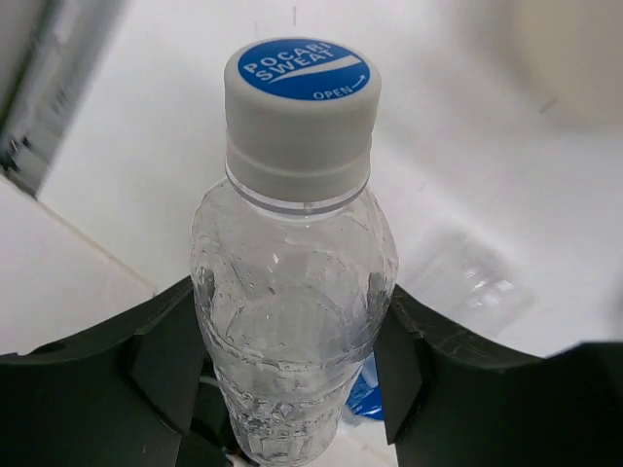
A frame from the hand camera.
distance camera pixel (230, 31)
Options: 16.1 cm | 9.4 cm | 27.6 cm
27.6 cm
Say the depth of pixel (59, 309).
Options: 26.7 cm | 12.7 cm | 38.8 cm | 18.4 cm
38.8 cm
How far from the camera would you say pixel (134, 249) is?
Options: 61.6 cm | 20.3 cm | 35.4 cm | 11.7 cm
35.4 cm
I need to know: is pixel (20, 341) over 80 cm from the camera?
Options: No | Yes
No
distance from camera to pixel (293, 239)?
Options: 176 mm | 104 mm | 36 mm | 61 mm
104 mm
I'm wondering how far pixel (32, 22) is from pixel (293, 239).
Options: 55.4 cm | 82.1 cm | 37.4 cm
37.4 cm
